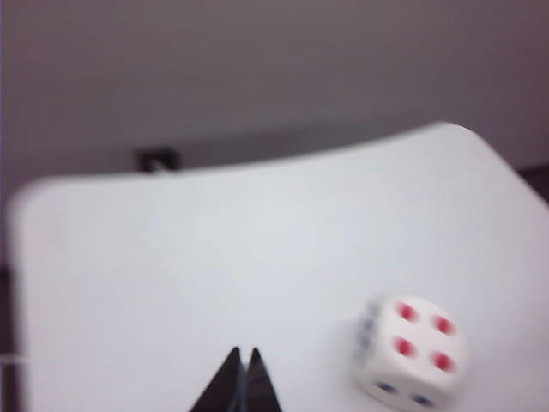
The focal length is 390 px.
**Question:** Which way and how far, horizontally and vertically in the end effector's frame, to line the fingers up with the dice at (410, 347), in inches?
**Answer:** 4.6 inches to the right; 7.3 inches down

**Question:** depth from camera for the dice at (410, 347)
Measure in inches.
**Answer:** 13.0 inches

